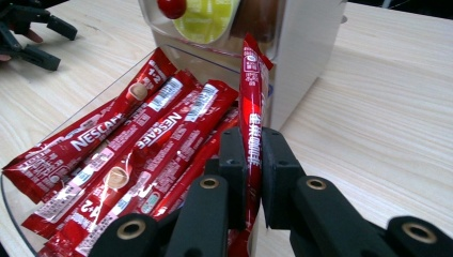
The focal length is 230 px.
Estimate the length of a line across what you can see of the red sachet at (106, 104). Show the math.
Real span ≈ 14.5 cm
Endpoints: (17, 188), (163, 52)
Span in the image = √((163 - 17)² + (188 - 52)²) = 200 px
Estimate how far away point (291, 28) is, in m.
0.139
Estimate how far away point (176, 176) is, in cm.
14.7
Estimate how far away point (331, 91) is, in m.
0.282
